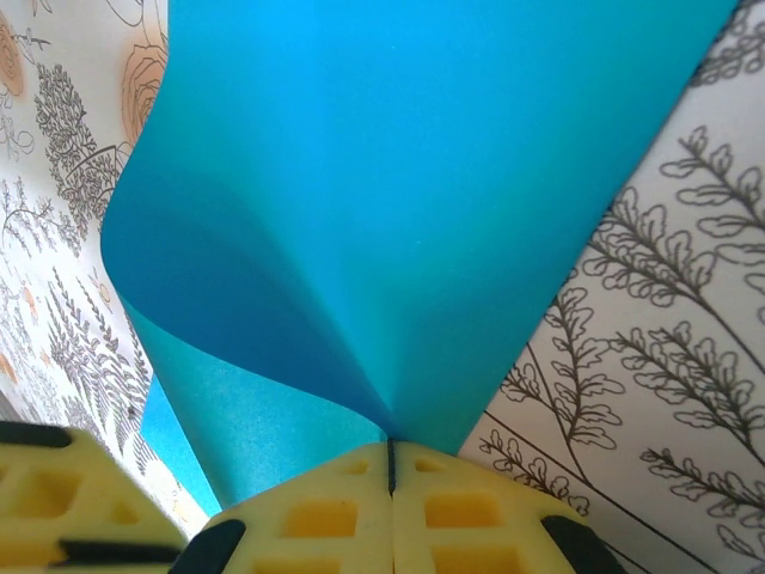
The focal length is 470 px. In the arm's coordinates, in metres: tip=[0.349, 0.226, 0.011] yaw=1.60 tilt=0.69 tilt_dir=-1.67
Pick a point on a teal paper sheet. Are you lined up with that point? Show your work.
Teal paper sheet: at (365, 188)
Where the gripper would land if it went straight down: (396, 460)
Gap right in the image ≈ -0.004 m
Gap up in the image ≈ 0.054 m
Image right, in the arm's axes = (cos(yaw), sin(yaw)) = (cos(1.60), sin(1.60)) = (-0.029, 1.000)
Image up, in the arm's axes = (-sin(yaw), cos(yaw)) = (-1.000, -0.029)
Move = gap right × image right + gap up × image up = -0.004 × (-0.029, 1.000) + 0.054 × (-1.000, -0.029) = (-0.054, -0.006) m
Target = tip + move = (0.349, 0.226) + (-0.054, -0.006) = (0.295, 0.220) m
Distance to move = √((-0.054)² + (-0.006)²) = 0.054 m
Lined up (within 0.02 m)? 0.054 ≥ 0.02, so no
